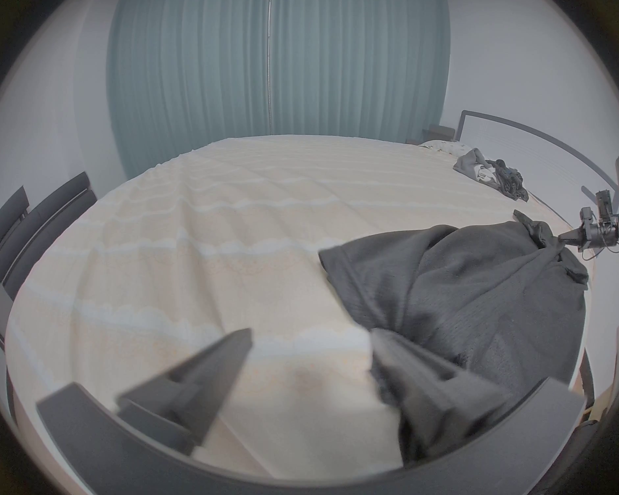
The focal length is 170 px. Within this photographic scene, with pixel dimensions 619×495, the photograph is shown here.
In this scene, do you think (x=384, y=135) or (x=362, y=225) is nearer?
(x=362, y=225)

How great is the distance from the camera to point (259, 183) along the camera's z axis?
9.33 inches

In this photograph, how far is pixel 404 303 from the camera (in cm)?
8.5

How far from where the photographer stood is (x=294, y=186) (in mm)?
232

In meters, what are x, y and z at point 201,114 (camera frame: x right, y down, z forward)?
(-0.919, -1.131, 1.067)

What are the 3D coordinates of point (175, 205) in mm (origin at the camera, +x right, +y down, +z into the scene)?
(-177, -56, 188)

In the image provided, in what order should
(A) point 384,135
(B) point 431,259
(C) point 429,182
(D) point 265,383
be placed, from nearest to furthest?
(D) point 265,383
(B) point 431,259
(C) point 429,182
(A) point 384,135

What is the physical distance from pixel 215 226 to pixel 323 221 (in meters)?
0.106

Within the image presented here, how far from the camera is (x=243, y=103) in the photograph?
1.084 m

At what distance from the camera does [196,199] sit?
0.206 m

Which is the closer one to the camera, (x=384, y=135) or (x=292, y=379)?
(x=292, y=379)

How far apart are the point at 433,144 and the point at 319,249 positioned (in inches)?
61.71

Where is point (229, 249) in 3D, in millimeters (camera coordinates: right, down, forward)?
(-65, 2, 130)

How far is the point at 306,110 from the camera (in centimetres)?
118.9

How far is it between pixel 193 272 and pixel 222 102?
1656 millimetres

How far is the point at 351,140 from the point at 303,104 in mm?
711

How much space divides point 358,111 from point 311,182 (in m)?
1.532

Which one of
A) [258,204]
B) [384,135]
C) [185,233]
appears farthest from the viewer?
[384,135]

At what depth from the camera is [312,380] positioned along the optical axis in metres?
0.065

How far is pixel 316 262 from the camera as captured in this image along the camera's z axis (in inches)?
4.70

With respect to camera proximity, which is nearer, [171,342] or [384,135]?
[171,342]

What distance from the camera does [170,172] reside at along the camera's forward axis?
0.347 m

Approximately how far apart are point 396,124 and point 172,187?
187.2cm
